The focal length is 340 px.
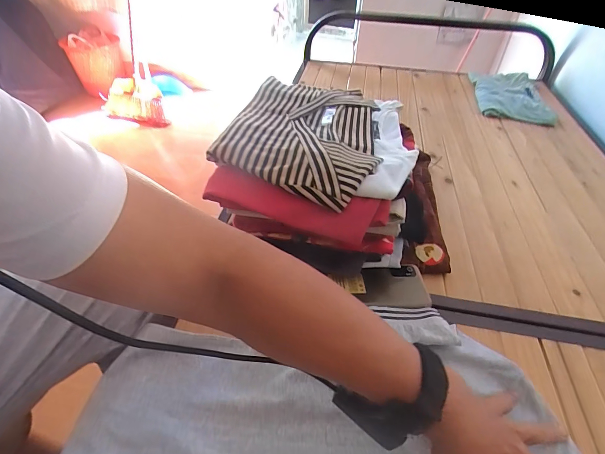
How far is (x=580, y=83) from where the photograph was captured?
1.010 m

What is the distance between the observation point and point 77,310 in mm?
371

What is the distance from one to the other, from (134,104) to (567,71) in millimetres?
1687

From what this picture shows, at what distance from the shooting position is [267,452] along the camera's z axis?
0.334 meters

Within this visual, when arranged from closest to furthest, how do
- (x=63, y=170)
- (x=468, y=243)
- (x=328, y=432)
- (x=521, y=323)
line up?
(x=63, y=170), (x=328, y=432), (x=521, y=323), (x=468, y=243)

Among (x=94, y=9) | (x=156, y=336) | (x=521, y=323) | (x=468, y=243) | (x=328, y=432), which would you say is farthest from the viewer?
(x=94, y=9)

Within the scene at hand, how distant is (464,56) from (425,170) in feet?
4.267

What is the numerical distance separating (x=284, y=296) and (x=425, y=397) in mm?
130

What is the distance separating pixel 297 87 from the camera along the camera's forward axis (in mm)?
598

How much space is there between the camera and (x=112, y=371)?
0.378 metres

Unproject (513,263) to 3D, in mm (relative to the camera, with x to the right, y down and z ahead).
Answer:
(331, 57, 528)

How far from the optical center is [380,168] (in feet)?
1.316

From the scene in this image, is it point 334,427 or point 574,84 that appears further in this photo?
point 574,84

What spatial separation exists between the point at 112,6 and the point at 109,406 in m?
1.795

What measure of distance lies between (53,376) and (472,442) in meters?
0.421

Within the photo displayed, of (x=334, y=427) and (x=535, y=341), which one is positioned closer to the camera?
(x=334, y=427)

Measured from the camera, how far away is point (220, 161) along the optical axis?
1.333ft

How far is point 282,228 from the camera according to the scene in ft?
1.376

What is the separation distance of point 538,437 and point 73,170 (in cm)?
43.6

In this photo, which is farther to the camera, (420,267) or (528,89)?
(528,89)

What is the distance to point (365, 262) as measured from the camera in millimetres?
440

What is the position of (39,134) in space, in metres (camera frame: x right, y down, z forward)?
(-0.139, -0.049, 0.178)

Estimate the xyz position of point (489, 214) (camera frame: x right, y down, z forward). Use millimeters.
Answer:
(338, -23, 609)
